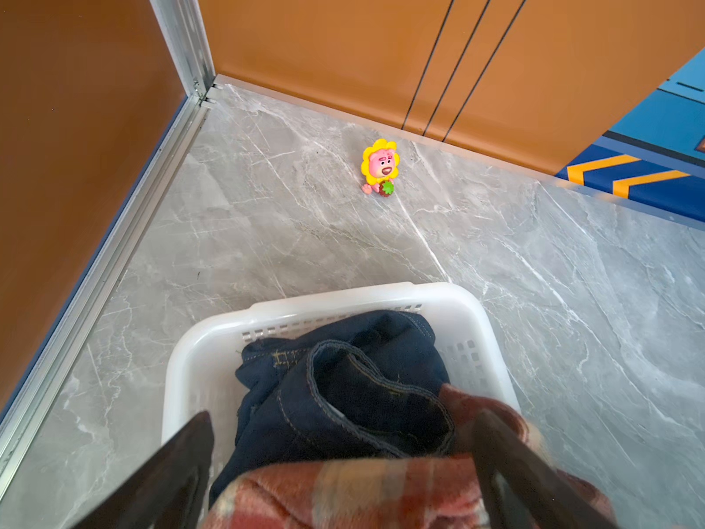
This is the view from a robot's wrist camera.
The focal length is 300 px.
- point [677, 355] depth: 41.2 centimeters
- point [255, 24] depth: 39.9 centimeters
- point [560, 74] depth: 38.1 centimeters
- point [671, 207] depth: 53.0 centimeters
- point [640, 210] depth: 50.1 centimeters
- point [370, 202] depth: 41.5 centimeters
